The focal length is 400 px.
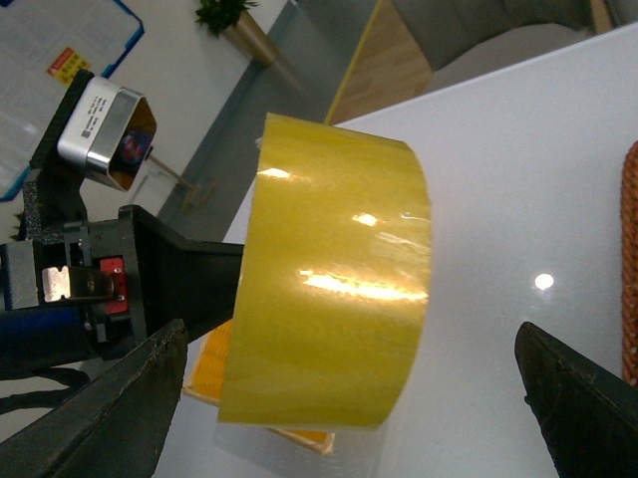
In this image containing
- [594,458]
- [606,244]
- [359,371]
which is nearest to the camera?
[594,458]

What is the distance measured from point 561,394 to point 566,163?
47.1 cm

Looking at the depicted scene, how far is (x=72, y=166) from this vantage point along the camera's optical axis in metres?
0.174

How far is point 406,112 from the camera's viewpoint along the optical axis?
0.729m

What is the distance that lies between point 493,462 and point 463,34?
1.184m

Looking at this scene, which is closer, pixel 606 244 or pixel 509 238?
pixel 606 244

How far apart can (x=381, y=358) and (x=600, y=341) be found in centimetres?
34.4

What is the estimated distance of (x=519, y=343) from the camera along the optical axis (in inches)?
3.87

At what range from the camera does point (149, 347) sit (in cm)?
8.5

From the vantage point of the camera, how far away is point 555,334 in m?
0.375

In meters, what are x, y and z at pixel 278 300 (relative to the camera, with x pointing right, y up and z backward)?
(-0.010, -0.014, -0.096)

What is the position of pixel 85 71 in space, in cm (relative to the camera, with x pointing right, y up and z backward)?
(-10.5, 7.8, -17.7)

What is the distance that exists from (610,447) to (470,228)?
0.462 metres

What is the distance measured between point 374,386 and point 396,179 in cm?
5.6

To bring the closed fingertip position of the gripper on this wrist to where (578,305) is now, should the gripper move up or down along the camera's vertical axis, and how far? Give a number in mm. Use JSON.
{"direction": "down", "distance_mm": 36}

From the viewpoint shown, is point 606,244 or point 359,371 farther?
point 606,244

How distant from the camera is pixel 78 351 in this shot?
156mm

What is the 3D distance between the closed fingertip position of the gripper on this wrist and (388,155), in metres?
0.053

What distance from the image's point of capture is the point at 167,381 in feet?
0.286

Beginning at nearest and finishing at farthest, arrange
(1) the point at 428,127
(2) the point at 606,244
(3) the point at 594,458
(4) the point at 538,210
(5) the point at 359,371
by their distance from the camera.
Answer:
(3) the point at 594,458 < (5) the point at 359,371 < (2) the point at 606,244 < (4) the point at 538,210 < (1) the point at 428,127

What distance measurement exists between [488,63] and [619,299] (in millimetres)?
932

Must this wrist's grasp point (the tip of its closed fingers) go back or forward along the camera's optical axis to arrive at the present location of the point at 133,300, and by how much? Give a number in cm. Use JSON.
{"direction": "forward", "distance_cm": 3.3}

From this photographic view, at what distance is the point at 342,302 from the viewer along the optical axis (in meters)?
0.097

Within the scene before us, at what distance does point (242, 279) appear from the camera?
9.5 centimetres

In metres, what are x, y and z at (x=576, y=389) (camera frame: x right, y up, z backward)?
(0.051, -0.029, -0.077)

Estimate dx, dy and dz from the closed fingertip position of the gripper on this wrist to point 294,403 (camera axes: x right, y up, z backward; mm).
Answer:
(-14, -19, -2)

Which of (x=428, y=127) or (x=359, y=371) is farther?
(x=428, y=127)
